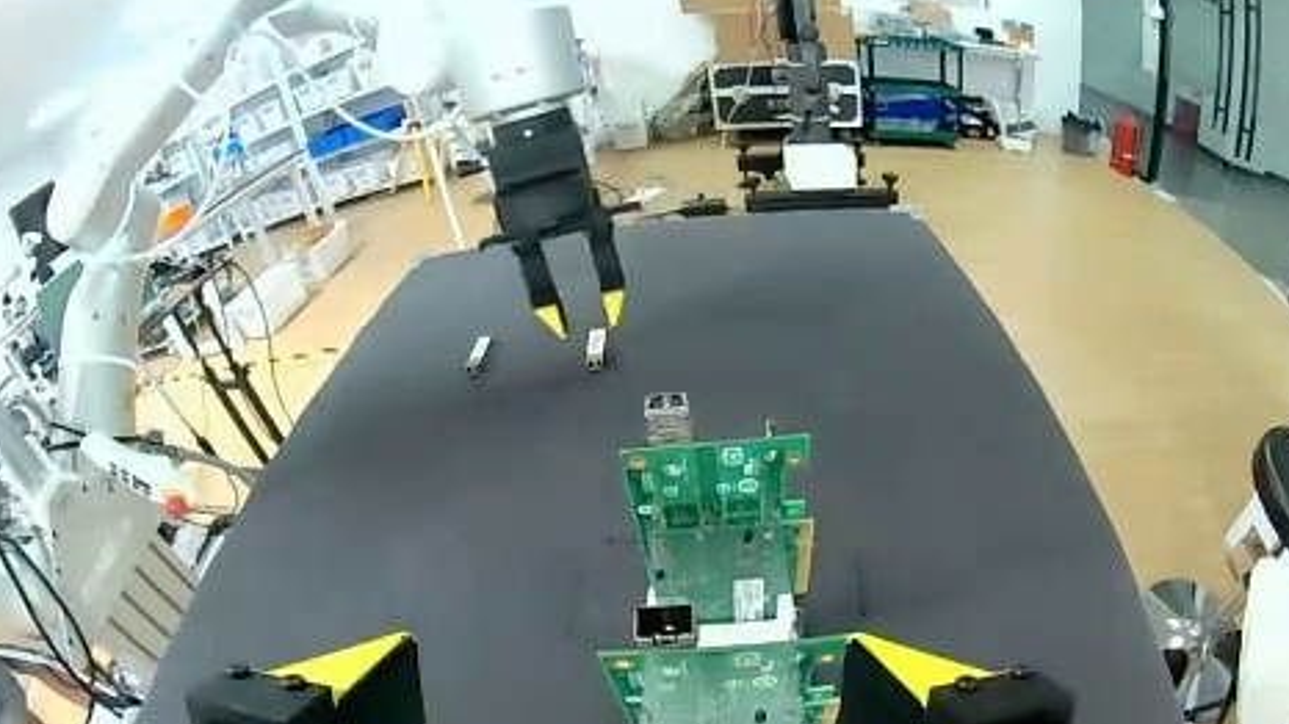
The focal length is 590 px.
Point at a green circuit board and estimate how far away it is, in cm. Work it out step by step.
Pixel: (723, 529)
Edges: (641, 538), (812, 525)
Span in the image = sqrt((812 - 641)^2 + (538 - 525)^2) = 171 px
Physical span ≈ 6.7 cm
Distance = focal length * physical span / span in the image = 590 * 6.7 / 171 = 23.1 cm
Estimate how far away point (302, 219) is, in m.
3.905
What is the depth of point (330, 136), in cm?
354.2
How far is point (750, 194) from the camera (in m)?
2.219
